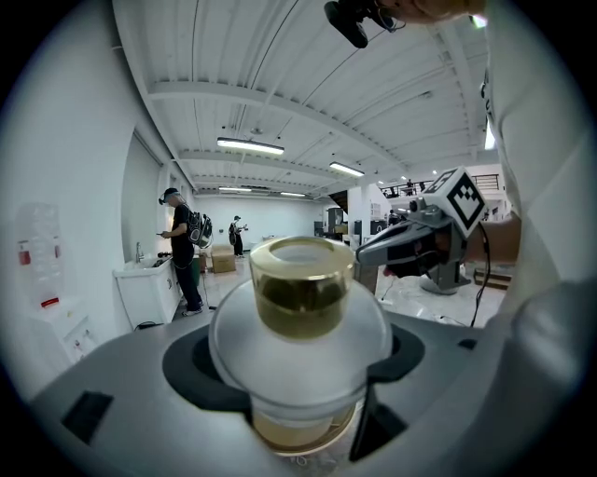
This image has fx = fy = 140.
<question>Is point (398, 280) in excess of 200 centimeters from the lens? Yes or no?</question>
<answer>Yes.</answer>
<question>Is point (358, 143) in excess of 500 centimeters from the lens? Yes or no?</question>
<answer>No.</answer>
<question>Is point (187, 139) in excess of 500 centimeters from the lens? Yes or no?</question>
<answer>No.</answer>
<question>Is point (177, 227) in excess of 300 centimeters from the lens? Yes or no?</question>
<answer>No.</answer>
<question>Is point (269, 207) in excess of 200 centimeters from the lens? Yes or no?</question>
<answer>Yes.</answer>
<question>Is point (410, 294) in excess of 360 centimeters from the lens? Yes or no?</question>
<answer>No.</answer>
